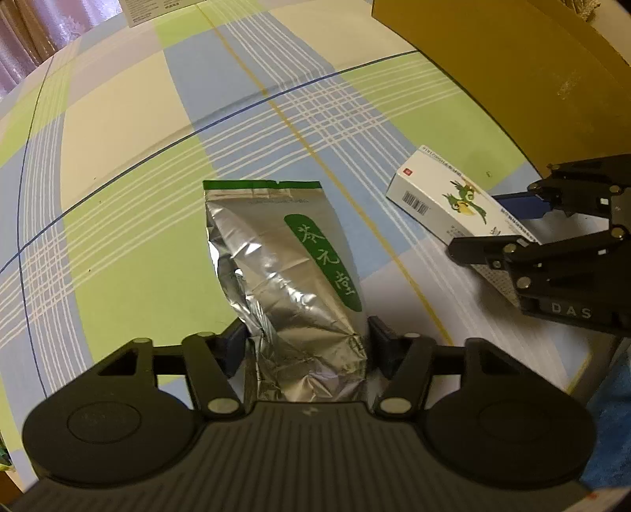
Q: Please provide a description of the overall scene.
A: A black gripper at the bottom of the view is positioned around a silver foil pouch lying on a table covered with a checked cloth in blue, green and cream. To the right, a second dark gripper is at a small white box bearing a green illustration. A large brown cardboard-like object occupies the upper right corner, and shiny purple fabric is visible in the upper left.
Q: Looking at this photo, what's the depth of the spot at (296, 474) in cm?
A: Somewhere near 4.1 centimetres.
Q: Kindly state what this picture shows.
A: The picture shows two black grippers at a table with a checked cloth, one around a foil pouch and the other at a small printed box.
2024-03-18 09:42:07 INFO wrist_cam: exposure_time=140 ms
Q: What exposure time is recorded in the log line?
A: The recorded exposure time is 140 ms.
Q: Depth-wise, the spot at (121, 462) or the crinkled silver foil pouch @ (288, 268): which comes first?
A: The spot at (121, 462), by the look of it.
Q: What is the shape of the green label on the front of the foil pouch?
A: The green label is an elongated oval.
